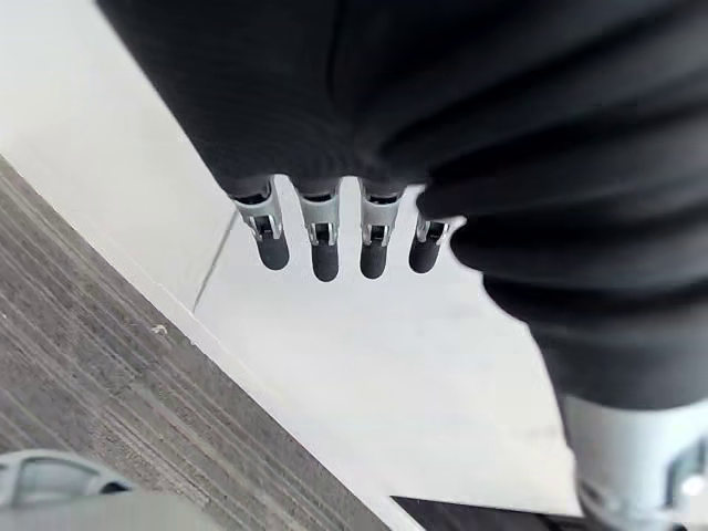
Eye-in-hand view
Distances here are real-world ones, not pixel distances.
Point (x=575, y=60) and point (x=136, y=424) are 60.4 centimetres apart.
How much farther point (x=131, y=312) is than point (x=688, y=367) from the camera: 44.4 centimetres.
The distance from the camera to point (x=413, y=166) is 7.2 centimetres.
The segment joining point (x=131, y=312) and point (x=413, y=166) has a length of 58.5 centimetres.
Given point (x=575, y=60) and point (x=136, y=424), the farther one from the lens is point (x=136, y=424).
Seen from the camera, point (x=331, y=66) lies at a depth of 6.0 centimetres.
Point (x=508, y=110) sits 5.7 centimetres from the camera.
